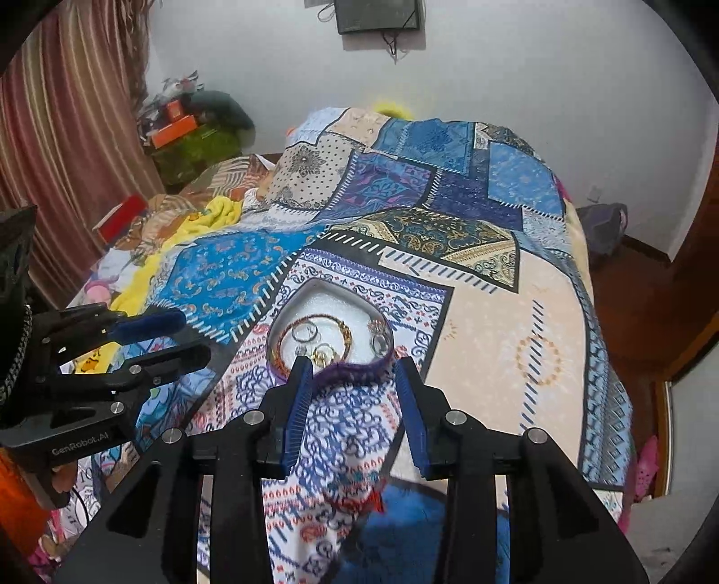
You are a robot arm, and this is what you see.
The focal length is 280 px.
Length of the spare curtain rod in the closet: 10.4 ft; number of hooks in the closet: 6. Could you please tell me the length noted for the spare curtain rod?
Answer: The spare curtain rod is noted as 10.4 ft long.
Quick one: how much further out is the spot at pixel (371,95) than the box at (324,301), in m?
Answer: 0.927 metres
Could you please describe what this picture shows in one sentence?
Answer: Black robotic grippers with blue fingertips reach over a bed with a patchwork-patterned cover, on which a small tray of jewelry sits, in a room with pale walls and a striped curtain.
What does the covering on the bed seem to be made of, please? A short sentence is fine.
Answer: It seems to be made of fabric.
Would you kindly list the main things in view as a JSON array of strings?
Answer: ["robotic grippers", "bed", "patchwork-patterned bed cover", "tray", "bangle", "rings or other small jewelry", "striped curtain", "yellow cloth", "wall", "dark box-like object on the wall", "cable", "brown floor"]
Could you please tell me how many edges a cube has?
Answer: Twelve edges.
